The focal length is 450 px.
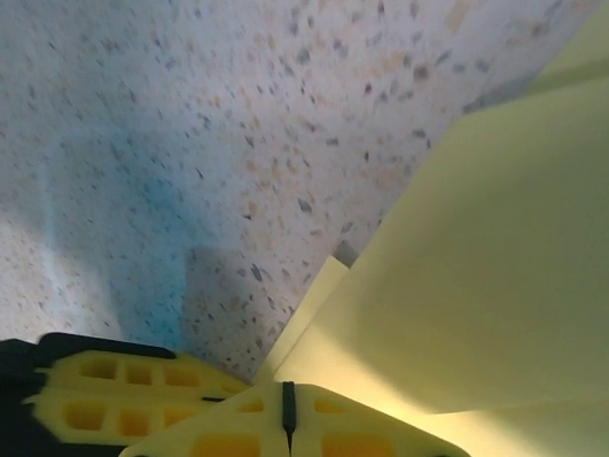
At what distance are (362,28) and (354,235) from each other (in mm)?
45

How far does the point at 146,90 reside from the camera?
5.53 inches

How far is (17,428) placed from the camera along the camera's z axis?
9.4 cm

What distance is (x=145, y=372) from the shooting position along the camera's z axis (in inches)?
5.01

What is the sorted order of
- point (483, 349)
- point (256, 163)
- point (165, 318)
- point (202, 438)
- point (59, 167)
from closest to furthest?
point (202, 438) → point (483, 349) → point (256, 163) → point (165, 318) → point (59, 167)

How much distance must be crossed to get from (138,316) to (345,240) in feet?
0.329

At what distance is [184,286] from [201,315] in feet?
0.037

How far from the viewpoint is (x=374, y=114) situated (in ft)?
0.320

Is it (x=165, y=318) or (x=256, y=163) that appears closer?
(x=256, y=163)

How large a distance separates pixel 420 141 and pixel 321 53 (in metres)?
0.031

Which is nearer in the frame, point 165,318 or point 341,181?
point 341,181

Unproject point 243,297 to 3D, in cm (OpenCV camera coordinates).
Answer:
(-1.8, 2.1, 13.2)

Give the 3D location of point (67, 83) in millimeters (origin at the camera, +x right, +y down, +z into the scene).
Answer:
(-90, -55, 168)

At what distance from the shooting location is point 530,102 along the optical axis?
8.0 cm

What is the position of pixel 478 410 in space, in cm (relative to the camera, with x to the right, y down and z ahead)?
(3.7, 3.8, 9.4)

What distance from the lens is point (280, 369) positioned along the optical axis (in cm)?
12.7

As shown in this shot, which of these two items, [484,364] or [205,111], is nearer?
[484,364]

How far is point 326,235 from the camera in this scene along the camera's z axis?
0.111 metres

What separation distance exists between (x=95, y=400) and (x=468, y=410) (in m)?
0.087

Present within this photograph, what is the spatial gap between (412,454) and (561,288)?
4.3 centimetres

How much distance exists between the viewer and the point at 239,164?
123 millimetres

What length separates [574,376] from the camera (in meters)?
0.083

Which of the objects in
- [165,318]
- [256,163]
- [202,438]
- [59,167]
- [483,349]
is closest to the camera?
[202,438]
